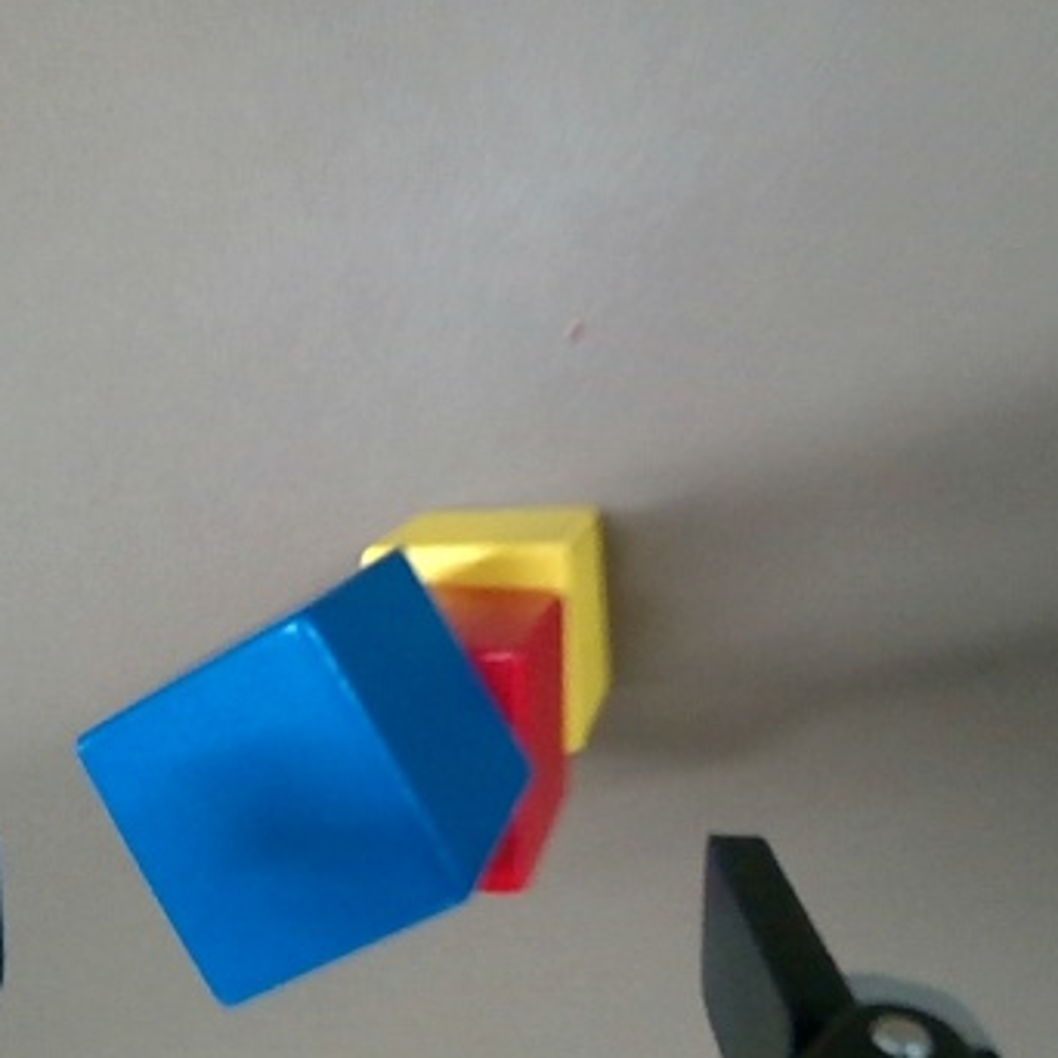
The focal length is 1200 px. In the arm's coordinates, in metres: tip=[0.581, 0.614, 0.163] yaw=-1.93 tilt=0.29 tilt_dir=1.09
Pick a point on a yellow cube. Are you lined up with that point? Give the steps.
Yellow cube: pixel (542, 549)
Spot straight below the gripper: (384, 843)
Error right in the image ≈ 0.003 m
Error up in the image ≈ 0.024 m
Image right, in the arm's axes = (cos(yaw), sin(yaw)) = (cos(-1.93), sin(-1.93)) = (-0.352, -0.936)
Image up, in the arm's axes = (-sin(yaw), cos(yaw)) = (0.936, -0.352)
Move = error right × image right + error up × image up = 0.003 × (-0.352, -0.936) + 0.024 × (0.936, -0.352) = (0.021, -0.011) m
Goal = tip + move = (0.581, 0.614) + (0.021, -0.011) = (0.602, 0.603) m
Length of the move = √(0.021² + (-0.011)²) = 0.024 m
Lined up (within 0.02 m)? 0.024 ≥ 0.02, so no
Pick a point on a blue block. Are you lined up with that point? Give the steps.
Blue block: pixel (307, 796)
Spot straight below the gripper: (384, 843)
Error right in the image ≈ -0.012 m
Error up in the image ≈ 0.006 m
Image right, in the arm's axes = (cos(yaw), sin(yaw)) = (cos(-1.93), sin(-1.93)) = (-0.352, -0.936)
Image up, in the arm's axes = (-sin(yaw), cos(yaw)) = (0.936, -0.352)
Move = error right × image right + error up × image up = -0.012 × (-0.352, -0.936) + 0.006 × (0.936, -0.352) = (0.010, 0.009) m
Goal = tip + move = (0.581, 0.614) + (0.010, 0.009) = (0.591, 0.623) m
Length of the move = √(0.010² + 0.009²) = 0.013 m
Lined up (within 0.02 m)? 0.013 < 0.02, so yes
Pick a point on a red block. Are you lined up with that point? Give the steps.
Red block: pixel (508, 629)
Spot straight below the gripper: (384, 843)
Error right in the image ≈ 0.004 m
Error up in the image ≈ 0.017 m
Image right, in the arm's axes = (cos(yaw), sin(yaw)) = (cos(-1.93), sin(-1.93)) = (-0.352, -0.936)
Image up, in the arm's axes = (-sin(yaw), cos(yaw)) = (0.936, -0.352)
Move = error right × image right + error up × image up = 0.004 × (-0.352, -0.936) + 0.017 × (0.936, -0.352) = (0.015, -0.010) m
Goal = tip + move = (0.581, 0.614) + (0.015, -0.010) = (0.596, 0.604) m
Length of the move = √(0.015² + (-0.010)²) = 0.018 m
Lined up (within 0.02 m)? 0.018 < 0.02, so yes
